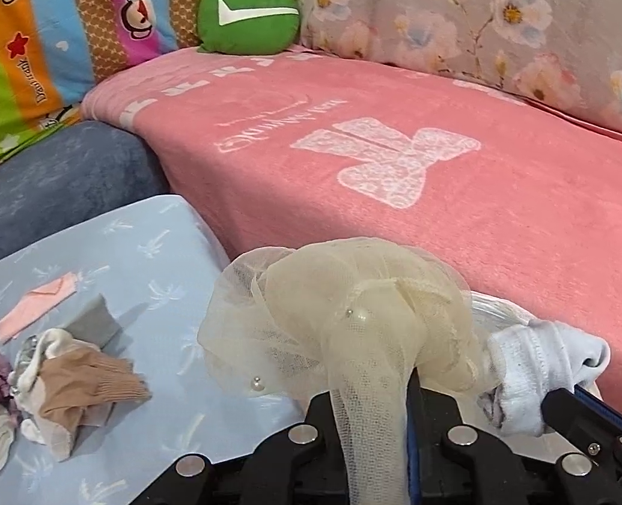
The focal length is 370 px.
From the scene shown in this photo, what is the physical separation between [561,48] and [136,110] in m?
0.974

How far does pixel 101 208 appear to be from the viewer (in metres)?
0.687

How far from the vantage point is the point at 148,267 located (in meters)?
0.406

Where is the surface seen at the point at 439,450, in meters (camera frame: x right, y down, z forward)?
(0.027, 0.045, 0.072)

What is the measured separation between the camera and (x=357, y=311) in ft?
0.331

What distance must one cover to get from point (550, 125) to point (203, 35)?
1.085 meters

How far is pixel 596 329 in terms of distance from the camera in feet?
0.889

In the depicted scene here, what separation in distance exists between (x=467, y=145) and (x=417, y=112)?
5.77 inches

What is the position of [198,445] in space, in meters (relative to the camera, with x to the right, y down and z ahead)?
(-0.095, 0.146, 0.251)

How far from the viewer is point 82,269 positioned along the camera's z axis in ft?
1.330

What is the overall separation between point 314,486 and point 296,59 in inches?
43.76

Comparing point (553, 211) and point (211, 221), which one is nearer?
point (553, 211)

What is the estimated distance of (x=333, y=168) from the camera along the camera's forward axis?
1.536 feet

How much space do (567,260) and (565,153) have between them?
1.079 feet

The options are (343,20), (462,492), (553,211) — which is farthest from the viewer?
(343,20)

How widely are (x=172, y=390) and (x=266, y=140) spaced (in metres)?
0.381

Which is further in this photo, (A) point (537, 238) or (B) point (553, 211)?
(B) point (553, 211)

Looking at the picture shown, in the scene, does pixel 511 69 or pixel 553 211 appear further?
pixel 511 69

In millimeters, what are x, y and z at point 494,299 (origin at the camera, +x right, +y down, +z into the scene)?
(178, 46, 328)

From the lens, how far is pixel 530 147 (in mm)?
552

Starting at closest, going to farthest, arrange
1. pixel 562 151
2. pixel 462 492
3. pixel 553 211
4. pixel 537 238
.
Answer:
pixel 462 492 → pixel 537 238 → pixel 553 211 → pixel 562 151

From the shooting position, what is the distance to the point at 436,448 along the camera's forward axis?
7.3cm

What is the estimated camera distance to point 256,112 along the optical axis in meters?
0.640
